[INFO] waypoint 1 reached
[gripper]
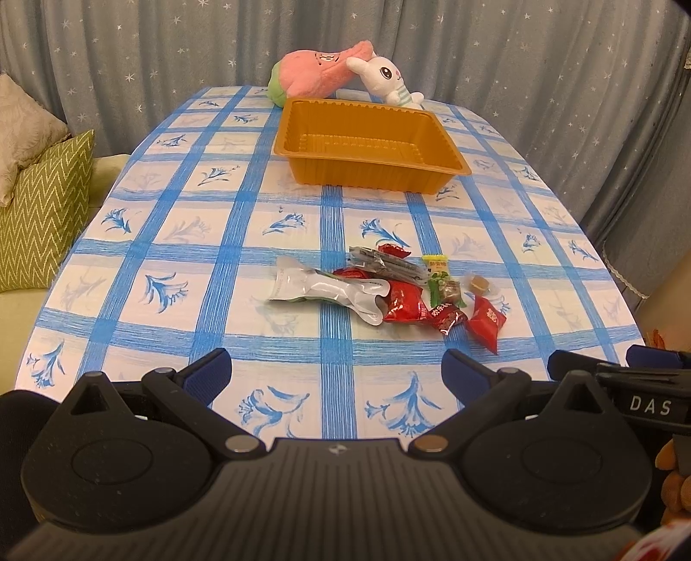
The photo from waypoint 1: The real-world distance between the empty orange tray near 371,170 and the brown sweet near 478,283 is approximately 8.0 inches.
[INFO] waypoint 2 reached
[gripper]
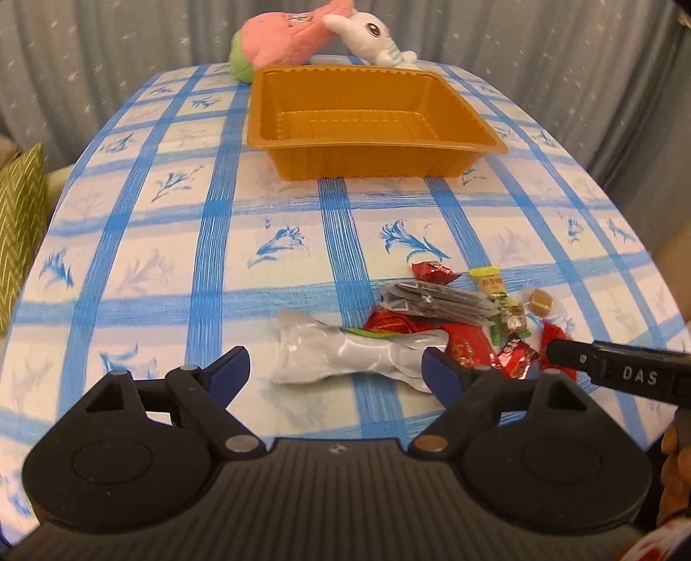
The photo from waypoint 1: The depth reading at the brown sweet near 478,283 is 13.3 inches.
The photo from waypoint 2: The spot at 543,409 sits 2.5 inches from the camera.
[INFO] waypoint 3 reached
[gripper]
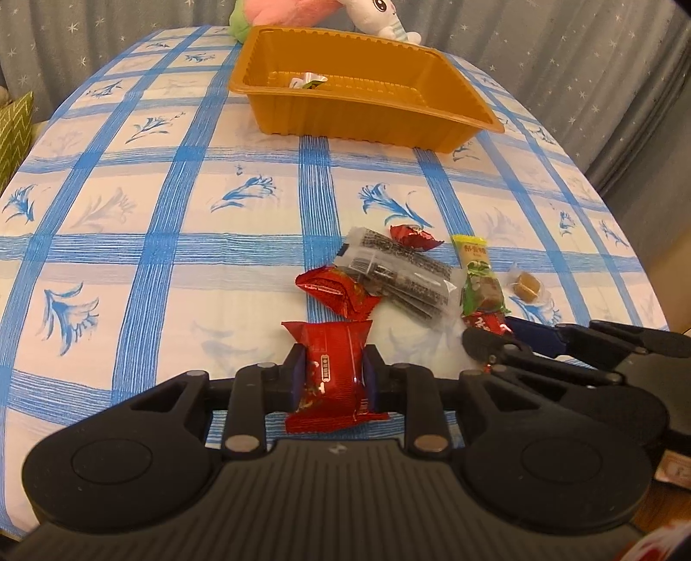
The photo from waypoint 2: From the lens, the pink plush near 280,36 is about 16.4 inches away.
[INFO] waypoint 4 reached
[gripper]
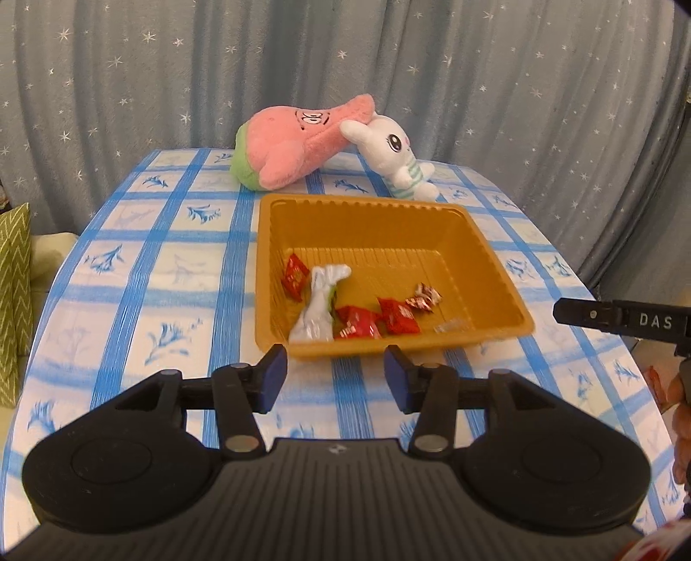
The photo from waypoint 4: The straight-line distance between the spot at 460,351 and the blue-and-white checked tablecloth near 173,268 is 13.5 inches.
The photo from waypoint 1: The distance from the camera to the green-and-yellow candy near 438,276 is 13.4 inches.
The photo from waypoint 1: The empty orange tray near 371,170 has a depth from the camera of 16.3 inches.
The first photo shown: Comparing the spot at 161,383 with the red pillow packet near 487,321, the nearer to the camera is the spot at 161,383.
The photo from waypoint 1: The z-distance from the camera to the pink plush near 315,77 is 22.2 inches.
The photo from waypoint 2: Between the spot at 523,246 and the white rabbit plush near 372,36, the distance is 16.0 inches.
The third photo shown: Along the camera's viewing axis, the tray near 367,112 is 10.5 inches out.
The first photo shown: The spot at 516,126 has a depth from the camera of 34.5 inches.
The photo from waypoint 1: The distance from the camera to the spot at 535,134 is 37.9 inches.
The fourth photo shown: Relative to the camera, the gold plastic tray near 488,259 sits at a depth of 13.8 inches.
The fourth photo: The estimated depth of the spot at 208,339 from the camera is 11.5 inches.
